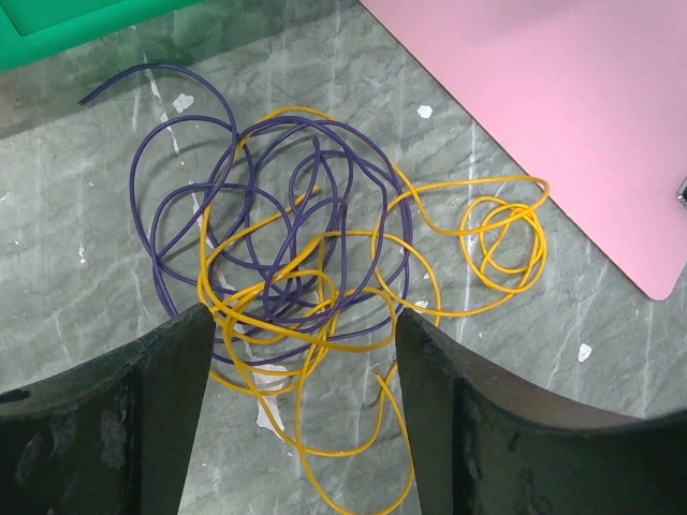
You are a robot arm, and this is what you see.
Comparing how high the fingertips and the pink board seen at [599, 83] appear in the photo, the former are lower.
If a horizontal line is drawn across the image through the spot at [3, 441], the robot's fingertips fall above it.
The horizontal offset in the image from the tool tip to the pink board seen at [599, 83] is 0.16 m to the right.
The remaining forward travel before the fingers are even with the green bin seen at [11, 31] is 0.06 m.
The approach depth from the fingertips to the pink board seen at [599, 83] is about 0.15 m.
